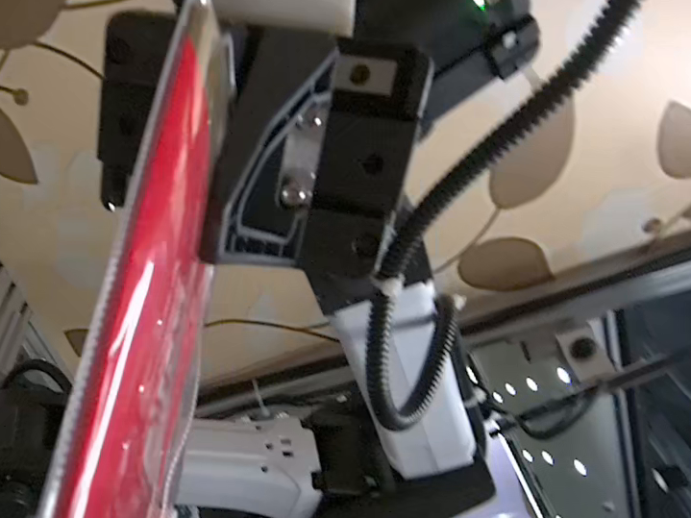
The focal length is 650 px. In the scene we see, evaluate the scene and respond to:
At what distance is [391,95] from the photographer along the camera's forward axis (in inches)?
8.98

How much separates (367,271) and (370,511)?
0.27 meters

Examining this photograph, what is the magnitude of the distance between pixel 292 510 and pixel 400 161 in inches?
11.68

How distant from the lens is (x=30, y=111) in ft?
2.04

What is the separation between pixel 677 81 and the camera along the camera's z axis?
0.74 m

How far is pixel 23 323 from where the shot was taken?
0.70 metres

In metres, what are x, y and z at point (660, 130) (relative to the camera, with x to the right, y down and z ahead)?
(0.275, -0.112, 0.760)

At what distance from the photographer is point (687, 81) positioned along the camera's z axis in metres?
0.74

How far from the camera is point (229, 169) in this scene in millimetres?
157

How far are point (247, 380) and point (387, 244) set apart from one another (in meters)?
0.63

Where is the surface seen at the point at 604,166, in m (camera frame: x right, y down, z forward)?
(0.233, -0.082, 0.770)

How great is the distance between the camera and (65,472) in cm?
7.5

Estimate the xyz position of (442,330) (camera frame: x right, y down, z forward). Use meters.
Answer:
(0.041, 0.034, 0.352)

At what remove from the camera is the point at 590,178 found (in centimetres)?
77.3

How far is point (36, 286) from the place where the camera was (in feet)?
2.36
